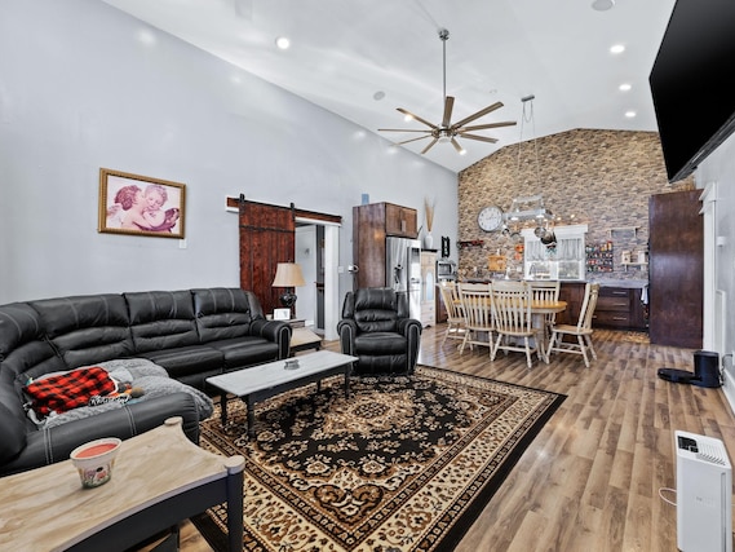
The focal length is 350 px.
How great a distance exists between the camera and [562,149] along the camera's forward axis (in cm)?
760

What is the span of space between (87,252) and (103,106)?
1.47 metres

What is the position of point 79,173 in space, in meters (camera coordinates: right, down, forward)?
(-2.77, -0.98, 3.44)

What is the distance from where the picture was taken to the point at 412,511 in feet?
5.72

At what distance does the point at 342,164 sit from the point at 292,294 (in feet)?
8.08

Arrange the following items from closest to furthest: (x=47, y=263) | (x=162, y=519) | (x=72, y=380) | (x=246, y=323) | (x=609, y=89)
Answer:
(x=162, y=519), (x=72, y=380), (x=47, y=263), (x=246, y=323), (x=609, y=89)

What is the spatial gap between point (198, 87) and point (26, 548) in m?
4.61

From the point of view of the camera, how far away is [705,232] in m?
4.63

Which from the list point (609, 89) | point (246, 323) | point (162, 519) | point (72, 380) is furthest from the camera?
point (609, 89)

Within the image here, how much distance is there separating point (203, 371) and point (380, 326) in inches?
76.7

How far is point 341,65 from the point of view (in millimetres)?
4618

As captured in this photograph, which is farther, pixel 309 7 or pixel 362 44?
pixel 362 44

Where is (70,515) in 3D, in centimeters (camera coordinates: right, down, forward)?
(-89, 72, 107)

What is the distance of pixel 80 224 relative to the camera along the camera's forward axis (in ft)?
11.4

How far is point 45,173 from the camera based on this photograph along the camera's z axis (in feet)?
10.7

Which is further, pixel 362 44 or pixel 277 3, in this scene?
pixel 362 44

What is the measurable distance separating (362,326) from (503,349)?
2.15 m

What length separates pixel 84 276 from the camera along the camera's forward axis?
3.48 meters

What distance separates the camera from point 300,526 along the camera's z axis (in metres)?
1.66

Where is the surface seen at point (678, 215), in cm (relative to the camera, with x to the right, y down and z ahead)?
(469, -91, 502)

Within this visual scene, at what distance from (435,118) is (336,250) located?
9.86 ft

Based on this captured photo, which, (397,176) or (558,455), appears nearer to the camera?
(558,455)

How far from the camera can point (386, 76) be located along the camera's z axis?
495 cm
